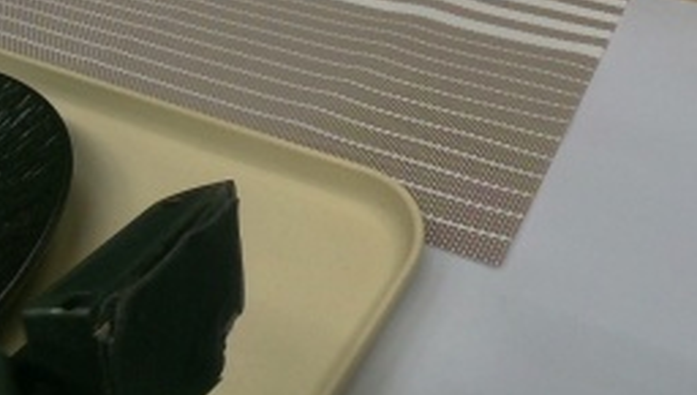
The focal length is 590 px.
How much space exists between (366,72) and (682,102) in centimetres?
14.9

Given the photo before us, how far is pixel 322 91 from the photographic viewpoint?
27.6 centimetres

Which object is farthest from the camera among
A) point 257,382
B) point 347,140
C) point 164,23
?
point 164,23

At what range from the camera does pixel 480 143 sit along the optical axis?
0.24 m

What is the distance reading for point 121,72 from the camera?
11.70 inches

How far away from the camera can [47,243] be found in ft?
0.62

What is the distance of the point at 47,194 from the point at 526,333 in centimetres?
15.8

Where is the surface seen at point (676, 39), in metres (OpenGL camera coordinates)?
(0.176, 0.085, -0.294)

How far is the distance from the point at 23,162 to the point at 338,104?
4.76 inches

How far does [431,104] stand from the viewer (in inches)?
10.33

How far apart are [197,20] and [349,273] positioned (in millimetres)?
203

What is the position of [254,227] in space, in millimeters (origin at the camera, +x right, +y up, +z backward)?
(-32, -10, -212)

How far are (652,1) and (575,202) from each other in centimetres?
19.4

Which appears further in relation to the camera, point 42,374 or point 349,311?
point 349,311

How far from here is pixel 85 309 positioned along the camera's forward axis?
64 mm

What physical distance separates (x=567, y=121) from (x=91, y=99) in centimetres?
20.6

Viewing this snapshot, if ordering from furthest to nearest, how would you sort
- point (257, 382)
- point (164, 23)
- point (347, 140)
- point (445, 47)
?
point (164, 23) > point (445, 47) > point (347, 140) > point (257, 382)

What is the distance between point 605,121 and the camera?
0.806 feet

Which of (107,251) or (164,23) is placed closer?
(107,251)

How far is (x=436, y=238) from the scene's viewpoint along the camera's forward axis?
20.4cm

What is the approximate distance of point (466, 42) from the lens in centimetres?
30.1

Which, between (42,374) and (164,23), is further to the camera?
(164,23)

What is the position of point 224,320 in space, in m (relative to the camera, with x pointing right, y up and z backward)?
(-0.017, -0.018, -0.088)
